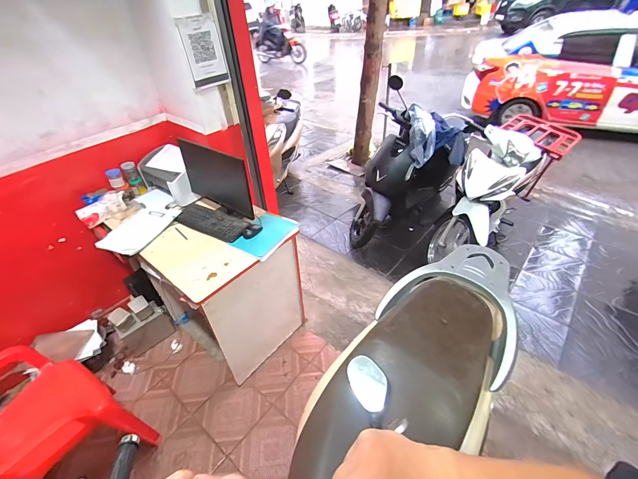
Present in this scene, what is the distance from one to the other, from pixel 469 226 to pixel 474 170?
1.163 feet

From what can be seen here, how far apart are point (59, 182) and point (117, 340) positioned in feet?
2.950

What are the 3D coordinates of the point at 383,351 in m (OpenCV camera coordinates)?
(0.167, 0.291, 0.803)

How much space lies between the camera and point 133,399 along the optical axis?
1.653m

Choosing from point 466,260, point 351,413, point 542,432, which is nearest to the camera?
point 351,413

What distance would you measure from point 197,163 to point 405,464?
149.6cm

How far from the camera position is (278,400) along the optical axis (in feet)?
5.123

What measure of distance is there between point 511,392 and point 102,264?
229.4 cm

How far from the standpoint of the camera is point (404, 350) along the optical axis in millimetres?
781

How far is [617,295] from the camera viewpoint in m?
2.094

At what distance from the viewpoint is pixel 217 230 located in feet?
4.762

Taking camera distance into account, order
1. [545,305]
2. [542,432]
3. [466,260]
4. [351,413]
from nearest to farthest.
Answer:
[351,413], [466,260], [542,432], [545,305]

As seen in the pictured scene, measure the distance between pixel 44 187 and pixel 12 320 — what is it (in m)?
0.695

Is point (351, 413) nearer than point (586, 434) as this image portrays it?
Yes

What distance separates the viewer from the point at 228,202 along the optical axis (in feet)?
4.858

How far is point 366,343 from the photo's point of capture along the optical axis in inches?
33.40

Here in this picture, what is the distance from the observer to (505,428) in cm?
140.9

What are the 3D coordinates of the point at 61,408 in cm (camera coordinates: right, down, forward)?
(-96.4, 63.4, 115.9)

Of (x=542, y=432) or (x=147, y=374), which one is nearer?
(x=542, y=432)

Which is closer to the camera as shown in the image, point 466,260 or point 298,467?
point 298,467

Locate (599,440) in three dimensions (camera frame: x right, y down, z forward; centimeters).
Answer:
(129.4, 92.8, 142.8)

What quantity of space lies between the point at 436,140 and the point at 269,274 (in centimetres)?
159.1

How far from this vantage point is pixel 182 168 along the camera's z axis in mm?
1601
